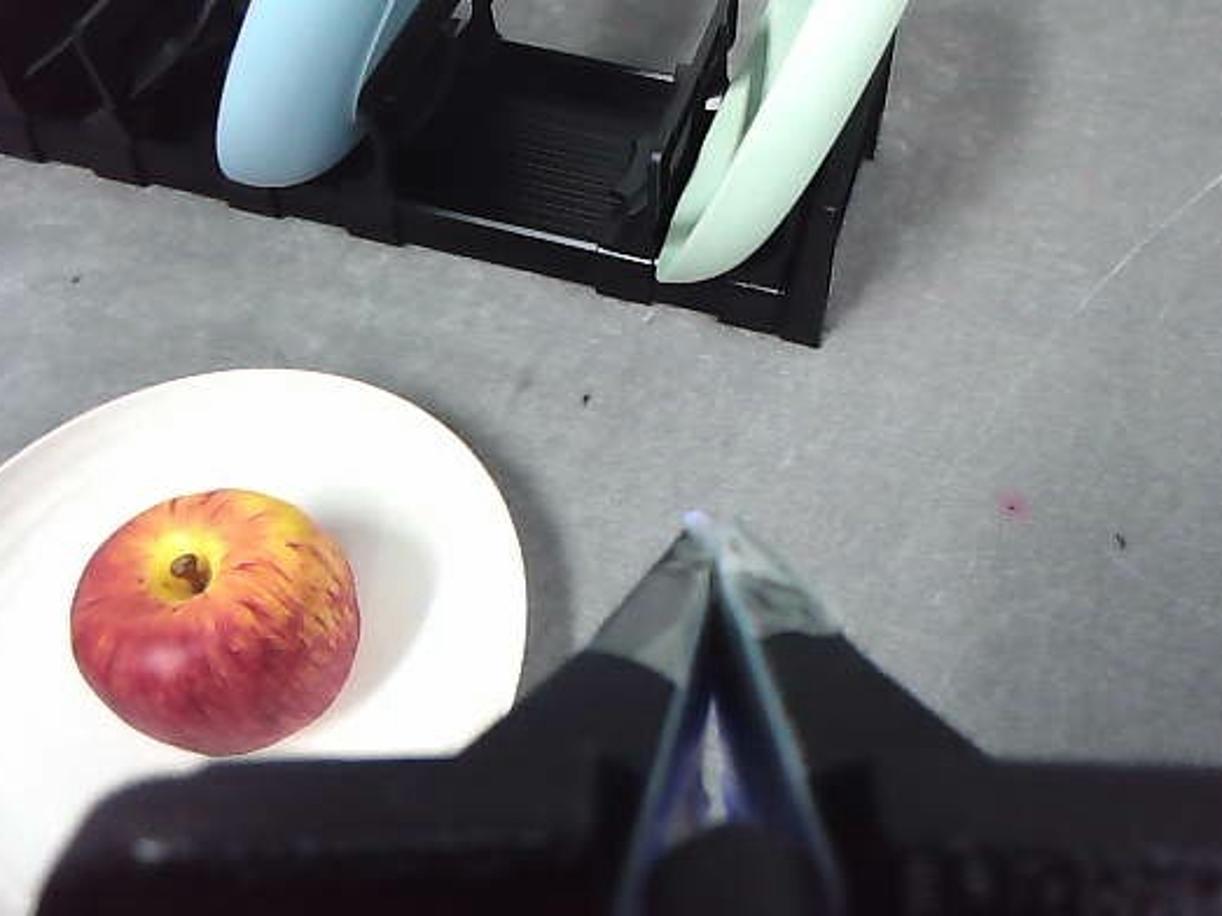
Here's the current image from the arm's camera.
Prompt: Based on the image, is the apple more than 0.1 m across? (yes/no)
Response: No.

Prompt: Given the location of the apple @ (216, 606), what camera-frame translation (left/right, up/down, forward/back) would bring the plate @ (372, 466) to it? Roughly is fine.
Response: Left by 0.01 m, down by 0.03 m, back by 0.09 m.

